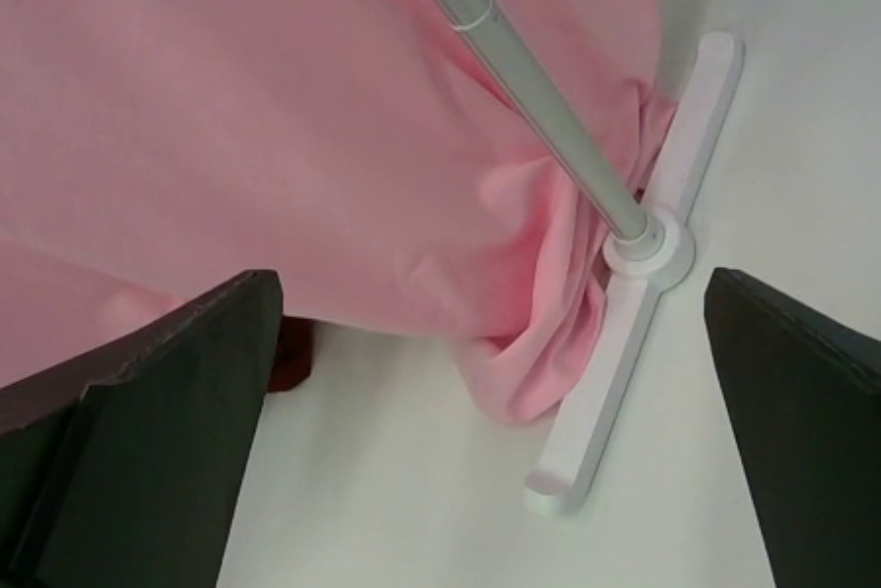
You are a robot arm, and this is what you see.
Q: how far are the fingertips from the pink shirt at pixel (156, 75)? 23.5 cm
